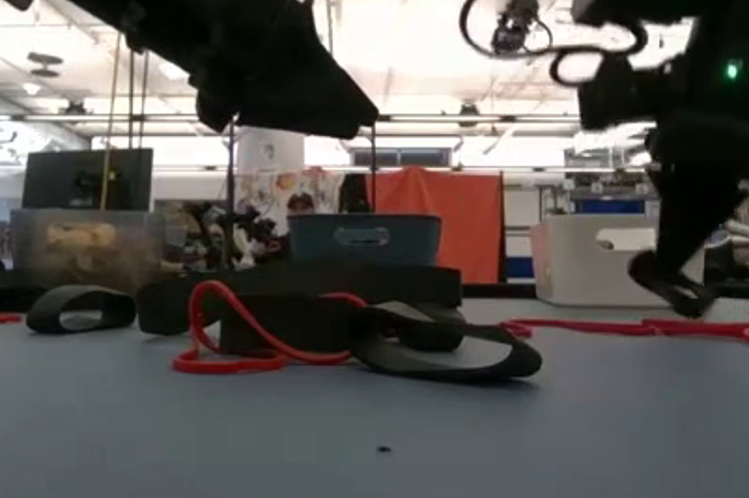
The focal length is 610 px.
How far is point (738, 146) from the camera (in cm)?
30.1
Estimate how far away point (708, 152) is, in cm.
30.6
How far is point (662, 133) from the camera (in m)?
0.316
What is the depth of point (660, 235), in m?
0.389
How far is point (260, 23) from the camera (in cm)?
26.7
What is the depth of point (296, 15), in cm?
31.2
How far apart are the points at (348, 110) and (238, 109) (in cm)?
9.0
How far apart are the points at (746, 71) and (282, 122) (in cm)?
27.5
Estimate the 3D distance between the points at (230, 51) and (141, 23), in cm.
7.2
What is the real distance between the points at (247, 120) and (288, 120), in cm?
2.6
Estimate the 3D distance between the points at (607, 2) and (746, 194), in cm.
13.8
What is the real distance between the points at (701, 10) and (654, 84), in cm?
5.4
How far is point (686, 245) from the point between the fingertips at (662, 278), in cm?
3.0
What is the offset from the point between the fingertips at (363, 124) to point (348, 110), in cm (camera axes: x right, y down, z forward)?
-0.9, -0.3, -3.1
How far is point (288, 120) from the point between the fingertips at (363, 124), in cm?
4.8
